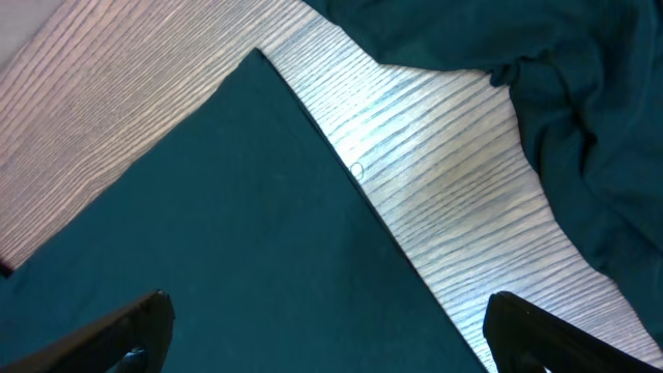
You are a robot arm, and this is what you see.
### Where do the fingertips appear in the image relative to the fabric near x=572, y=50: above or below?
below

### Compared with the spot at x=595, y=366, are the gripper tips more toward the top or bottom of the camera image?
top

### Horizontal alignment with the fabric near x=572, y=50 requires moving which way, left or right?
right

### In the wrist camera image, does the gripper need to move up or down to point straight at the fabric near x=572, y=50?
up

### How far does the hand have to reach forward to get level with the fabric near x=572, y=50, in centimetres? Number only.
16.5

